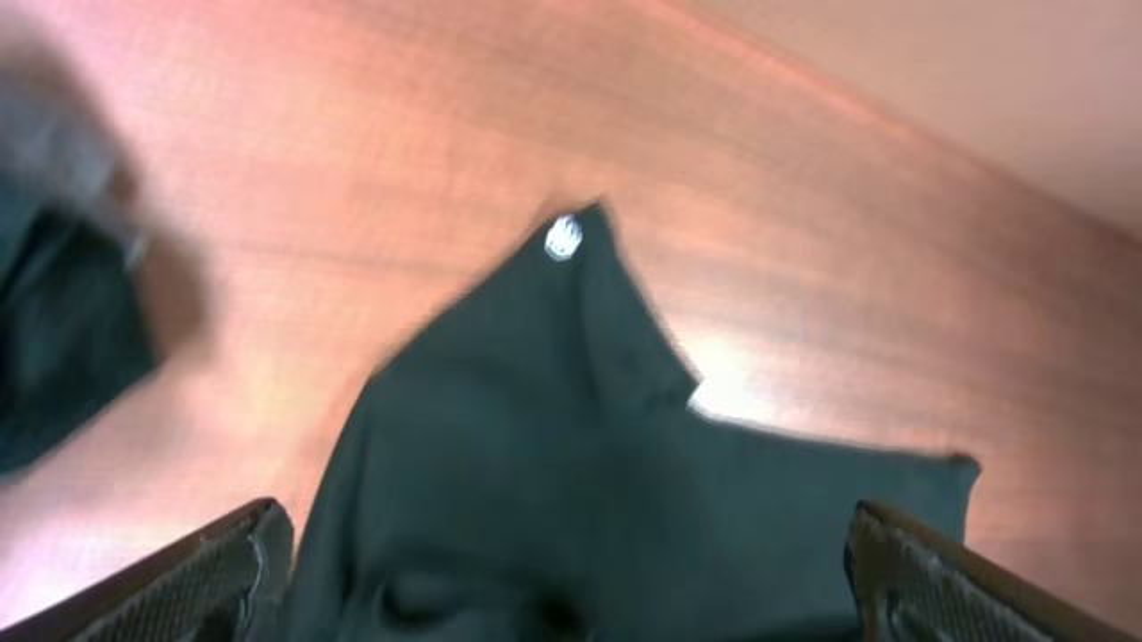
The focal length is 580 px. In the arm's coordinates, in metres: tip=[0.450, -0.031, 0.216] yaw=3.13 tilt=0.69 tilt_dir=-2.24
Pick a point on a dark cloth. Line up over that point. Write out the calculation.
Dark cloth: at (77, 355)
Spot straight below the gripper: (366, 414)
Error right in the picture ~ -0.107 m
Error up in the picture ~ 0.028 m
Picture right, in the arm's axes = (cos(yaw), sin(yaw)) = (cos(3.13), sin(3.13)) = (-1.000, 0.012)
Picture up, in the arm's axes = (-sin(yaw), cos(yaw)) = (-0.012, -1.000)
Move = error right * picture right + error up * picture up = -0.107 * (-1.000, 0.012) + 0.028 * (-0.012, -1.000) = (0.107, -0.029) m
Target = tip + move = (0.450, -0.031) + (0.107, -0.029) = (0.557, -0.060) m
Length of the move = sqrt(0.107**2 + (-0.029)**2) = 0.111 m
Lined up before the move (within 0.02 m)? 0.111 >= 0.02, so no
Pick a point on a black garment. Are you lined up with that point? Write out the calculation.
Black garment: at (545, 509)
Spot straight below the gripper: (366, 414)
Error right in the picture ~ 0.104 m
Error up in the picture ~ -0.059 m
Picture right, in the arm's axes = (cos(yaw), sin(yaw)) = (cos(3.13), sin(3.13)) = (-1.000, 0.012)
Picture up, in the arm's axes = (-sin(yaw), cos(yaw)) = (-0.012, -1.000)
Move = error right * picture right + error up * picture up = 0.104 * (-1.000, 0.012) + (-0.059) * (-0.012, -1.000) = (-0.103, 0.060) m
Target = tip + move = (0.450, -0.031) + (-0.103, 0.060) = (0.347, 0.029) m
Length of the move = sqrt((-0.103)**2 + 0.060**2) = 0.119 m
Lined up (within 0.02 m)? 0.119 >= 0.02, so no
